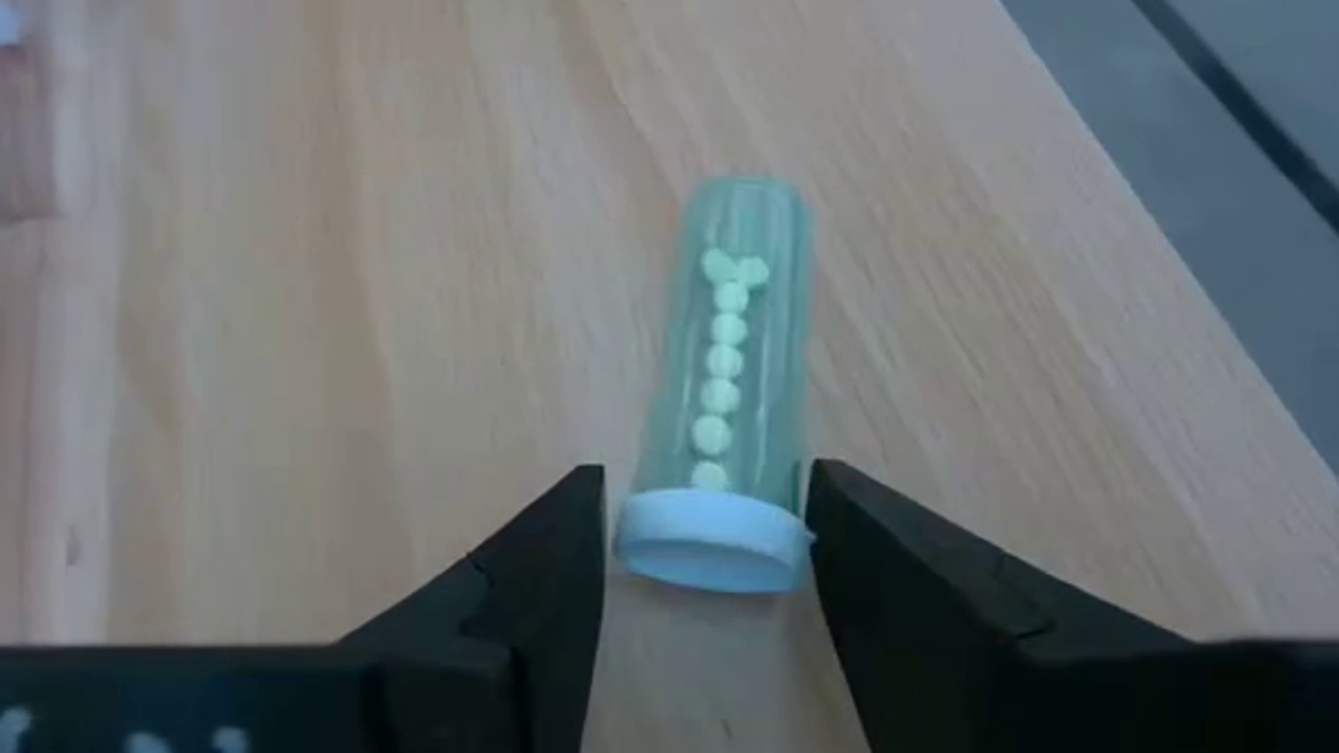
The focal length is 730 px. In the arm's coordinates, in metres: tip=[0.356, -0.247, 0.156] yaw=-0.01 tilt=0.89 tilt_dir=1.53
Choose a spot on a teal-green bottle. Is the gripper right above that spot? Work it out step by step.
Teal-green bottle: at (729, 378)
Where the gripper would land: (709, 491)
Gap right in the picture ≈ 0.004 m
Gap up in the picture ≈ 0.017 m
Picture right, in the arm's axes = (cos(yaw), sin(yaw)) = (cos(-0.01), sin(-0.01)) = (1.000, -0.010)
Picture up, in the arm's axes = (-sin(yaw), cos(yaw)) = (0.010, 1.000)
Move = gap right * picture right + gap up * picture up = 0.004 * (1.000, -0.010) + 0.017 * (0.010, 1.000) = (0.004, 0.017) m
Target = tip + move = (0.356, -0.247) + (0.004, 0.017) = (0.360, -0.230) m
Length of the move = sqrt(0.004^2 + 0.017^2) = 0.017 m
Lined up (within 0.02 m)? 0.017 < 0.02, so yes
